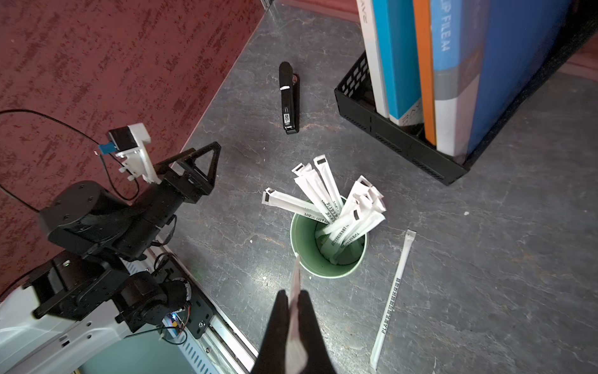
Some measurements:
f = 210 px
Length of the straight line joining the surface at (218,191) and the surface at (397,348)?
Approximately 478 millimeters.
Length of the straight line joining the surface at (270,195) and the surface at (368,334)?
Approximately 305 millimeters.
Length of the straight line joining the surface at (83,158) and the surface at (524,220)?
Approximately 878 millimeters.
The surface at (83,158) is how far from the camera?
Approximately 483 millimeters.
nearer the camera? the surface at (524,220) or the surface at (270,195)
The surface at (270,195).
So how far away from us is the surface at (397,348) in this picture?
Approximately 364 millimeters.
